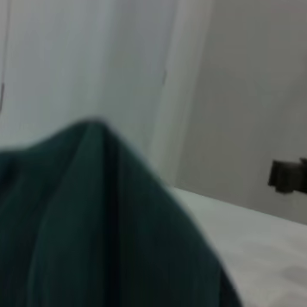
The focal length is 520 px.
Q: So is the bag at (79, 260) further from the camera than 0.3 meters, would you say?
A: no
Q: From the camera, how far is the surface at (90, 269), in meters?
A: It's about 0.23 meters away.
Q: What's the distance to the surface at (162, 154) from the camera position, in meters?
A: Close to 1.49 meters.
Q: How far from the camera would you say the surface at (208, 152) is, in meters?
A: Its depth is about 1.64 meters.
